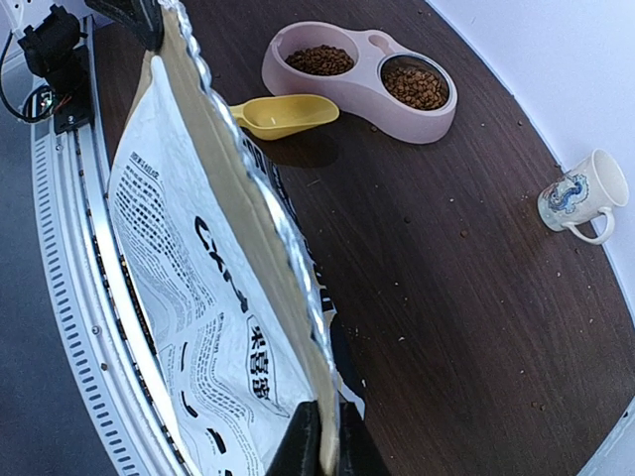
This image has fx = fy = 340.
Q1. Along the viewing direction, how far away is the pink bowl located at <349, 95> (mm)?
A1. Somewhere near 441 mm.

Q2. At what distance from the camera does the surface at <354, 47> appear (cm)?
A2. Maybe 45 cm.

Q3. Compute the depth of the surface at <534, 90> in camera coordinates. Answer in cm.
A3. I'd say 53 cm.

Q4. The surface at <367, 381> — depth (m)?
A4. The camera is 0.36 m from the surface at <367, 381>.

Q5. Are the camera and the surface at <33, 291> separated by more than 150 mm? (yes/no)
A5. yes

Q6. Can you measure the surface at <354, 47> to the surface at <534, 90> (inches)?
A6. That's roughly 15 in.

